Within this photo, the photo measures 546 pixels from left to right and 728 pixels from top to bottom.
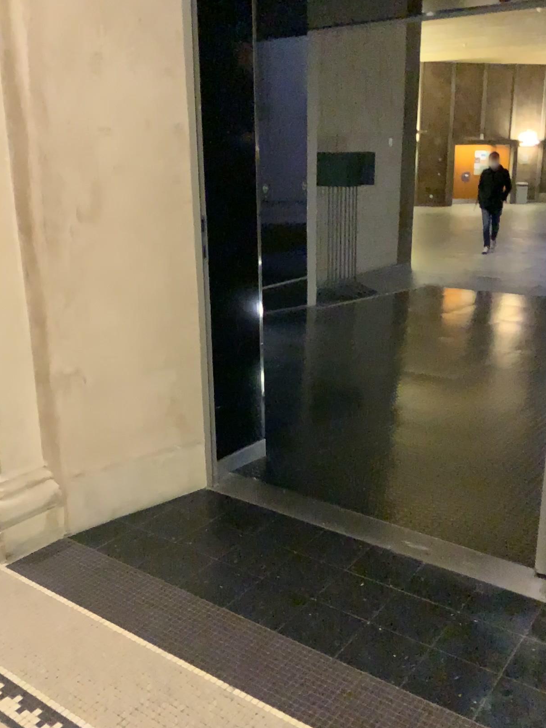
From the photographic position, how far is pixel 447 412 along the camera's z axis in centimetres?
384

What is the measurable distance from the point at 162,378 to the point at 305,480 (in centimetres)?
80

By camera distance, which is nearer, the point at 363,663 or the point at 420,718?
the point at 420,718

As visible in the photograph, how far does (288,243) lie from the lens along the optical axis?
3.23 metres

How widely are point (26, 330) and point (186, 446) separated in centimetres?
82

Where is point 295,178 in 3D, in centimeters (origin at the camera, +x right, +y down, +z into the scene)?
(10, -80, 311)

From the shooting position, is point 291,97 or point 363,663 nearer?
point 363,663

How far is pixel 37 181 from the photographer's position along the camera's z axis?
234 cm

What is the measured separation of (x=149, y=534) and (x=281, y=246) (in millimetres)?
1377

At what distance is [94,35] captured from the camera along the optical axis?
7.73ft

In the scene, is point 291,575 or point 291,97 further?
point 291,97

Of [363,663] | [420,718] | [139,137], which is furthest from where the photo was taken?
[139,137]

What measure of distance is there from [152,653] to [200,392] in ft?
3.71

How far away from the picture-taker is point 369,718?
1.77 meters

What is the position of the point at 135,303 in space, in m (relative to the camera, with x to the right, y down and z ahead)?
(-0.50, -0.22, 2.65)

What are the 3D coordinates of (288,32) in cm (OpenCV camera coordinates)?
(6, -134, 291)

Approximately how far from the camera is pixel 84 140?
7.90 ft

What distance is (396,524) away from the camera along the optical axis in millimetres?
2724

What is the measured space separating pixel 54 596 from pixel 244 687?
75 cm

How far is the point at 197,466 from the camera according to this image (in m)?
2.99

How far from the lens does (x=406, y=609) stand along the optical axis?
2.19 meters

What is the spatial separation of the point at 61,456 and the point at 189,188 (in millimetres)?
1087

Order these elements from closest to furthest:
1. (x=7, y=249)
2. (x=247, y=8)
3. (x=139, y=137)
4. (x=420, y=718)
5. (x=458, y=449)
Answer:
(x=420, y=718), (x=7, y=249), (x=139, y=137), (x=247, y=8), (x=458, y=449)
